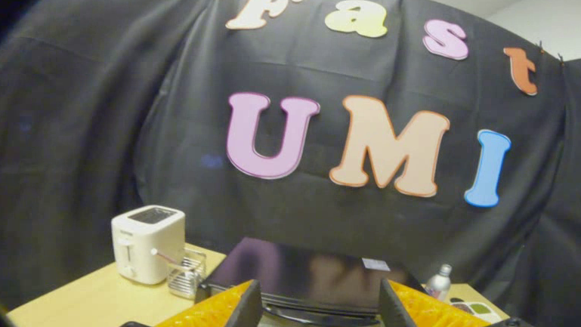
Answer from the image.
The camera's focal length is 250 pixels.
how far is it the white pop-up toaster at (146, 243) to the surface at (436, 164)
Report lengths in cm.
82.7

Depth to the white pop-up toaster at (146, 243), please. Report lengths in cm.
43.6

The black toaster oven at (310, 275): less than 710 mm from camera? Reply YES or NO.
YES

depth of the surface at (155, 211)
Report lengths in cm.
58.4

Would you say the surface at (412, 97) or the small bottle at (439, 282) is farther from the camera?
surface at (412, 97)

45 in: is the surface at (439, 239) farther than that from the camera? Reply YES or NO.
NO

